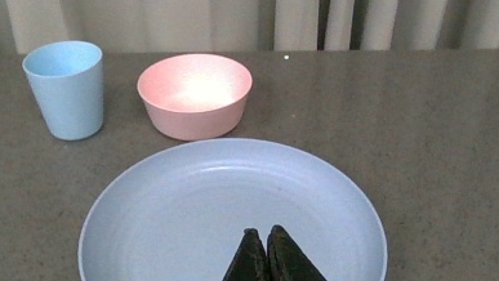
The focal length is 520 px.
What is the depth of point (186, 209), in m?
0.429
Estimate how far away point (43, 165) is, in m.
0.495
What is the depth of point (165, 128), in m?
0.516
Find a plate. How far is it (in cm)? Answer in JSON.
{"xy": [163, 230], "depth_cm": 41.0}
